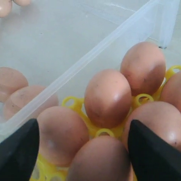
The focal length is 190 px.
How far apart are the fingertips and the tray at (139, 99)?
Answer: Approximately 67 mm
